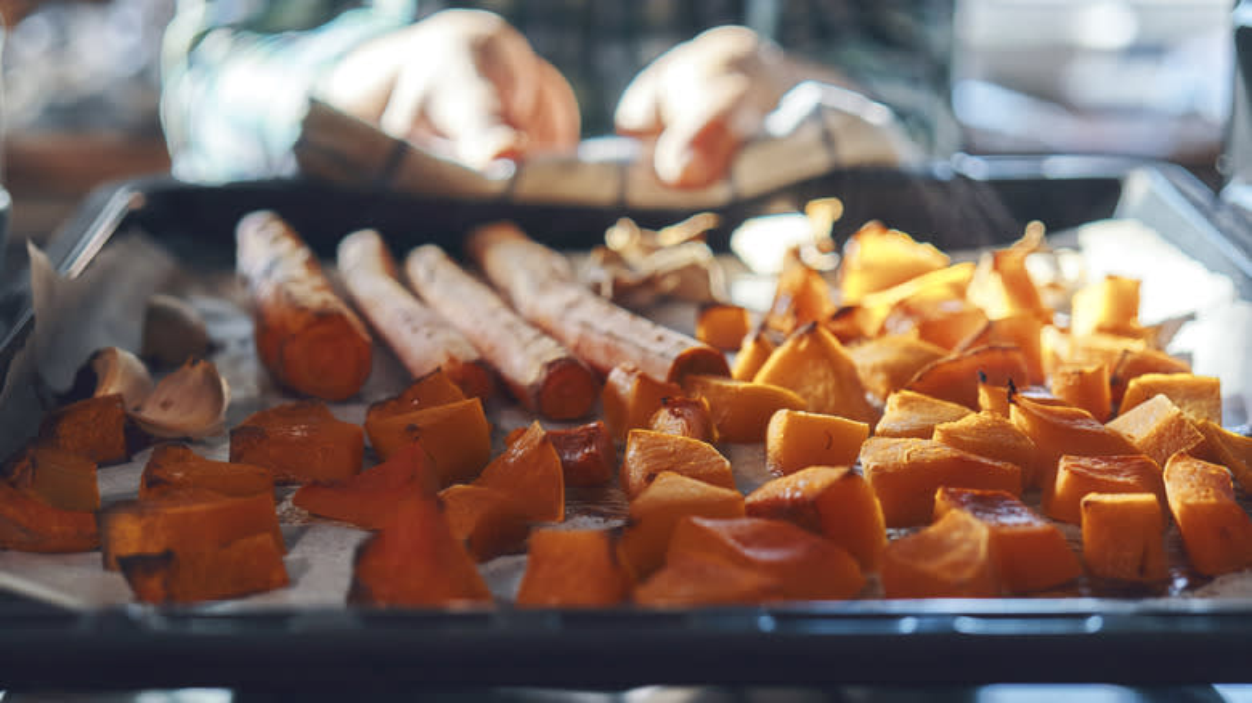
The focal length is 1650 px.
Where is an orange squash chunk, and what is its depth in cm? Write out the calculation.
Pixel: (772, 554)
Edge pixels: (676, 527), (864, 581)
Size in pixels = √((864 - 676)² + (581 - 527)²) = 196 px
True size ≈ 4.8 cm
Distance = focal length × true size / size in pixels = 1650 × 4.8 / 196 = 40.4 cm
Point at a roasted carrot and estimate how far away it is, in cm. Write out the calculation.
Pixel: (585, 310)
Edge pixels: (466, 243), (729, 374)
Size in pixels = √((729 - 466)² + (374 - 243)²) = 294 px
True size ≈ 10.5 cm
Distance = focal length × true size / size in pixels = 1650 × 10.5 / 294 = 58.9 cm
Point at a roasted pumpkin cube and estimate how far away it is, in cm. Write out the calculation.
Pixel: (926, 474)
Edge pixels: (865, 475), (1020, 474)
Size in pixels = √((1020 - 865)² + (475 - 474)²) = 155 px
True size ≈ 4.2 cm
Distance = focal length × true size / size in pixels = 1650 × 4.2 / 155 = 44.7 cm
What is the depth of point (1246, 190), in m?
0.639
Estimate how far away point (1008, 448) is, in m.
0.466
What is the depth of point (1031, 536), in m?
0.415
